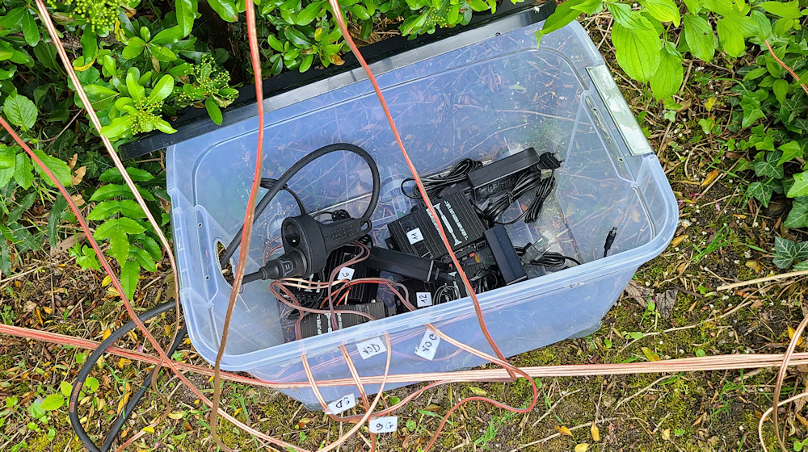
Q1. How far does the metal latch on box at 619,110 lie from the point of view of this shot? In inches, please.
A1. About 31.0 inches from the camera.

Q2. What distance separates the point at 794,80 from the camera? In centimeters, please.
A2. The depth is 97.9 centimeters.

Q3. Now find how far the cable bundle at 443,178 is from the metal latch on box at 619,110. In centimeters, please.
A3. Around 26.8 centimeters, point to point.

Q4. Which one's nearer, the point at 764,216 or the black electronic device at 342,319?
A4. The black electronic device at 342,319, by the look of it.

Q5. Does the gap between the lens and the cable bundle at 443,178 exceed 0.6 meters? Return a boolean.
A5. True

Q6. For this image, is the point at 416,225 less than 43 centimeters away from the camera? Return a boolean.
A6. False

